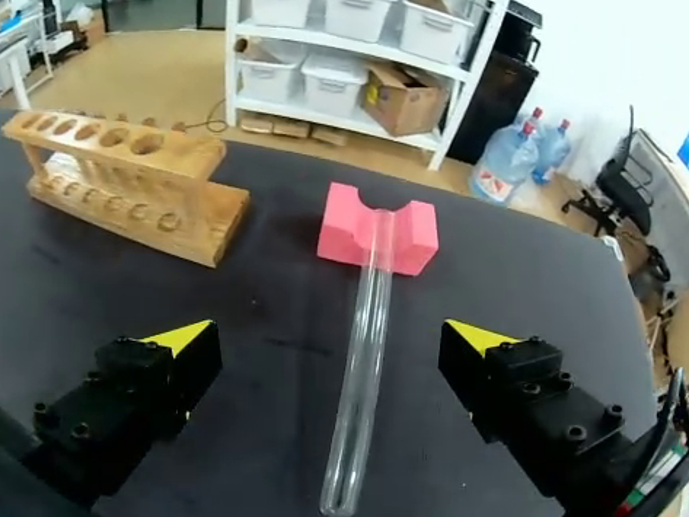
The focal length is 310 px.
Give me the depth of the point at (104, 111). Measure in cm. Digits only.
140.9
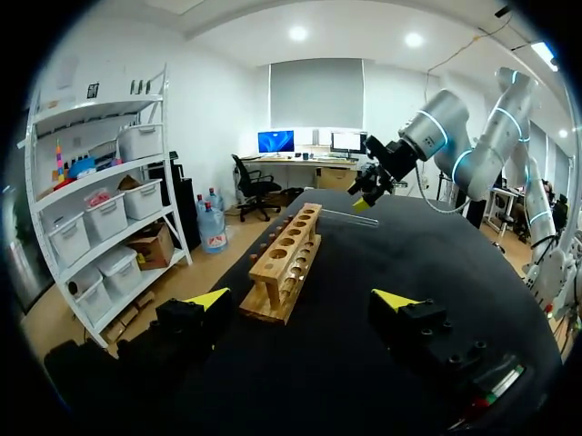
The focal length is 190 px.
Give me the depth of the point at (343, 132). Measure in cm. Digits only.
249.2
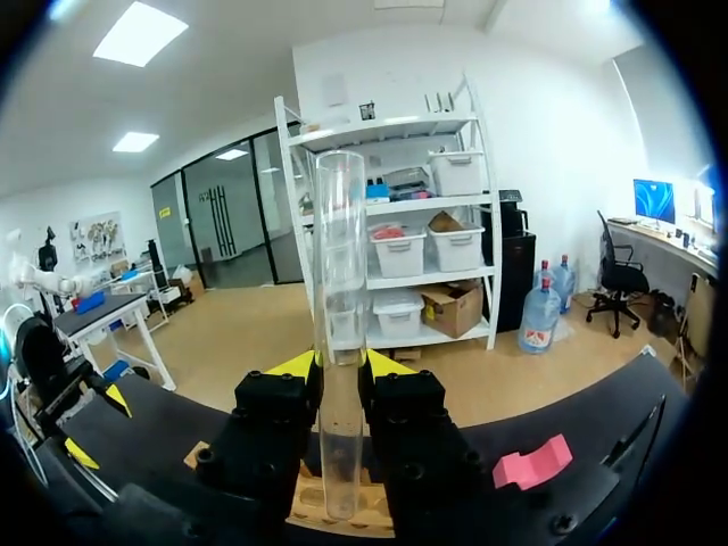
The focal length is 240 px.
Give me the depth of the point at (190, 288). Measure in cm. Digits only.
328.4
